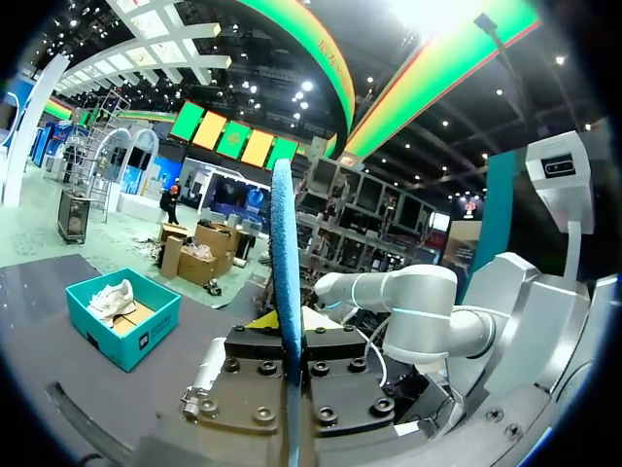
<question>what depth is the spot at pixel [294, 80] at
Use meters.</question>
<answer>4.46</answer>
<question>what depth is the spot at pixel [146, 228] at
Use meters.</question>
<answer>3.66</answer>
<question>what depth is the spot at pixel [421, 156] at
Use meters.</question>
<answer>5.71</answer>
